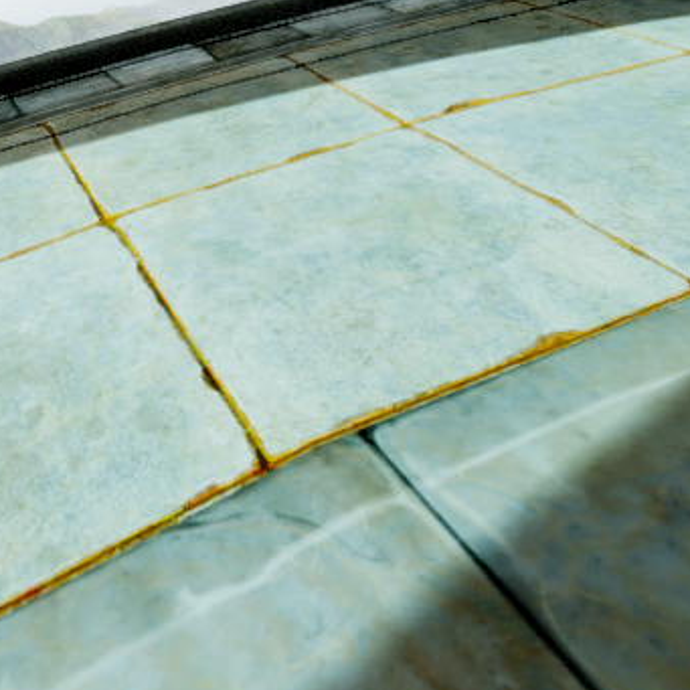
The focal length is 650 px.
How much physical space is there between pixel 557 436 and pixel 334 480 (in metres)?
0.28

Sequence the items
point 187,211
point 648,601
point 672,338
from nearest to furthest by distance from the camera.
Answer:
1. point 648,601
2. point 672,338
3. point 187,211

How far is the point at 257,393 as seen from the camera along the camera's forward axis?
96cm

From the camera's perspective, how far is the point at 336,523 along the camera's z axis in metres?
0.77

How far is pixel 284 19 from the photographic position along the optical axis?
3.12m

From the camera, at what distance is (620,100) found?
171 centimetres

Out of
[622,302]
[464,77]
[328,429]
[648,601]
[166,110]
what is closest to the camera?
[648,601]

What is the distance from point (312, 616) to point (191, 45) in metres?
2.93

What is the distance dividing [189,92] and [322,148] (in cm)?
91

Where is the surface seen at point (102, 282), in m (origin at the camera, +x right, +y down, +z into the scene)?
(-0.50, -0.13, 1.26)

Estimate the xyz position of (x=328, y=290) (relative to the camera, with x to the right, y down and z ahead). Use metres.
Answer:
(-0.04, -0.10, 1.16)

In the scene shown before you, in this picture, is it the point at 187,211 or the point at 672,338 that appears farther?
the point at 187,211

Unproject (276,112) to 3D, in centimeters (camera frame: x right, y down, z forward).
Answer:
(-22, -74, 198)

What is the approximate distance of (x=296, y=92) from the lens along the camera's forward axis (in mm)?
2124

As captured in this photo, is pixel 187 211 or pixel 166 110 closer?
pixel 187 211

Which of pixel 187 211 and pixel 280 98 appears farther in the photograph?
pixel 280 98

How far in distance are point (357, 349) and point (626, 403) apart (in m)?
0.36

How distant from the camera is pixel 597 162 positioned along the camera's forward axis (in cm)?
144

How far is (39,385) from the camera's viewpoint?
1013mm

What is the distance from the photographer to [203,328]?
1.10m

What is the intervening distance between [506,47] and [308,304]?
1.54m

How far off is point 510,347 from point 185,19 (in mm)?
2856

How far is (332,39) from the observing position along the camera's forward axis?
2642 millimetres
